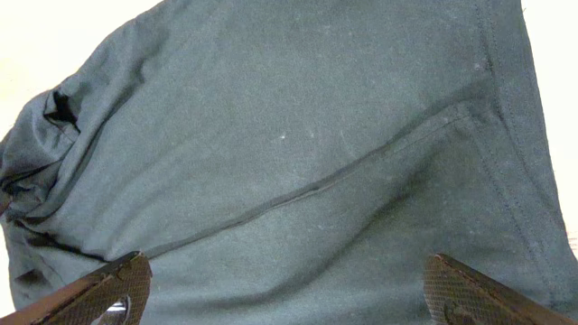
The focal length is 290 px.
How far forward must the end effector still travel before its fingertips draw level with the dark fabric seen at (292, 143)? 149 mm
how far sideways is the dark fabric seen at (292, 143) from the tool tip Right: 4 mm
